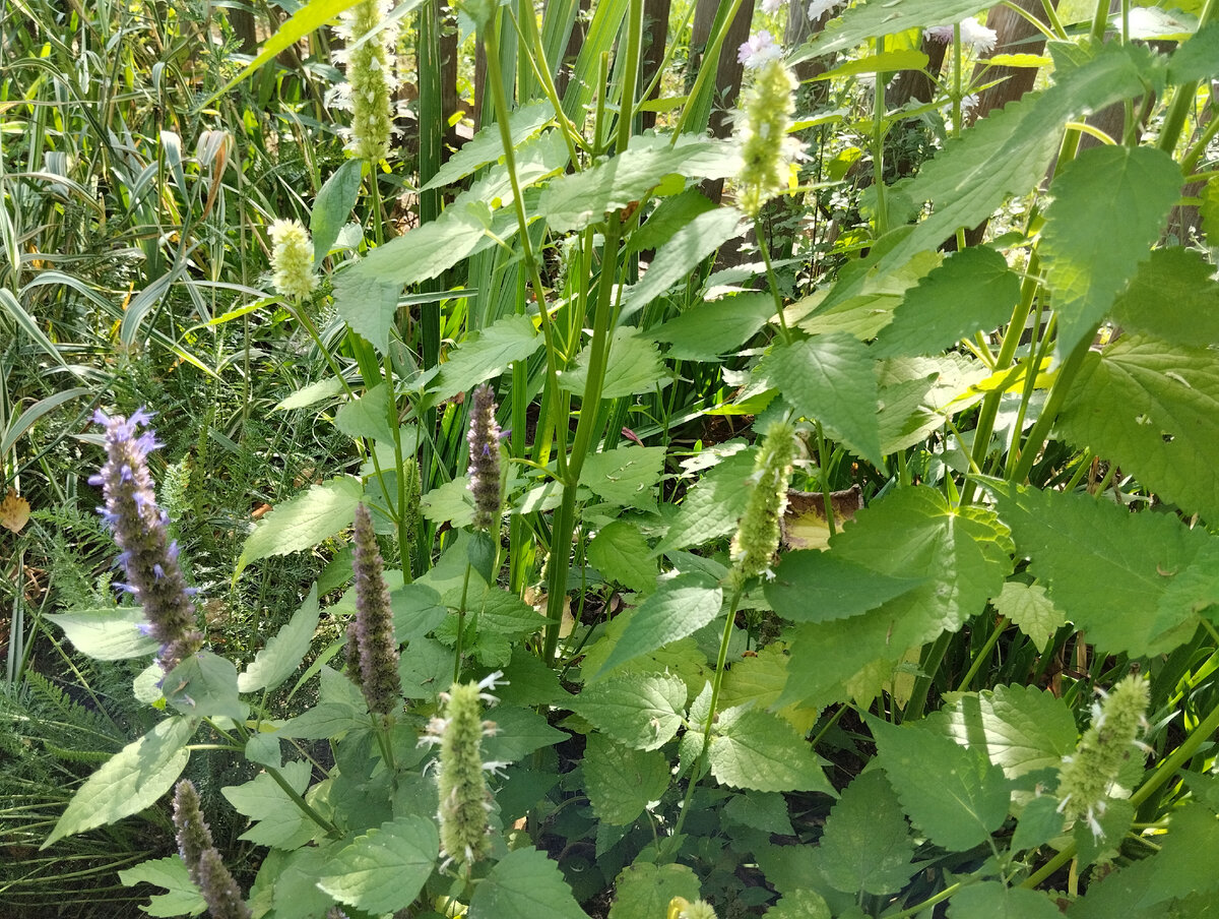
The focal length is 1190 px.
**Question:** farther from camera: the serrated green leaf at column 1005, row 151 or the green stem at column 712, row 710?
A) the green stem
B) the serrated green leaf
**Answer:** A)

**Question:** Need to know if pixel column 1072, row 272 is further from the camera than pixel column 897, row 532.
A) No
B) Yes
**Answer:** A)

**Question:** Depth reading at pixel column 1202, row 367?
A) 76 cm
B) 42 cm
C) 246 cm
D) 136 cm
**Answer:** B)

**Question:** Using depth, how far is the serrated green leaf at column 1005, row 151 from pixel column 1202, row 367?
A) 8 cm
B) 13 cm
**Answer:** B)

**Question:** I'm wondering how far pixel column 897, row 532 is from the green stem at column 712, row 710.
A) 20 cm
B) 10 cm
**Answer:** B)

**Question:** Pixel column 1036, row 518 is less than 26 cm from camera, true?
A) No
B) Yes
**Answer:** A)

